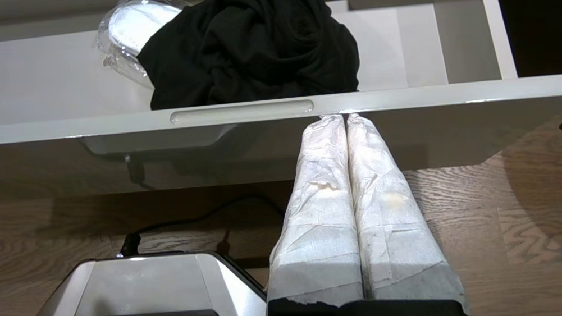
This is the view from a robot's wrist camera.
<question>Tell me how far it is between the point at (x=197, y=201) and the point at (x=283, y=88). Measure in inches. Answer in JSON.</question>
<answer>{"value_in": 23.5}</answer>
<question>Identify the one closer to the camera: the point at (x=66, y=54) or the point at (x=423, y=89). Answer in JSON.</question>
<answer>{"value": "point at (x=423, y=89)"}</answer>
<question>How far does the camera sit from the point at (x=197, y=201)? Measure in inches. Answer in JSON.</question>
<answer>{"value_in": 37.1}</answer>
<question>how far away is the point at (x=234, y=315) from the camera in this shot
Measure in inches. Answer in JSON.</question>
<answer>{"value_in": 23.8}</answer>
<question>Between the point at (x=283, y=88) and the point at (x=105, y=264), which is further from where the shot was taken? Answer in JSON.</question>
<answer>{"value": "point at (x=105, y=264)"}</answer>
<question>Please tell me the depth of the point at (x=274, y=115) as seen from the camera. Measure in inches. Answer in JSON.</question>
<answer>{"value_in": 12.3}</answer>
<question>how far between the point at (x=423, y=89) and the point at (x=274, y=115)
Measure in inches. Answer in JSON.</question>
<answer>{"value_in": 5.1}</answer>
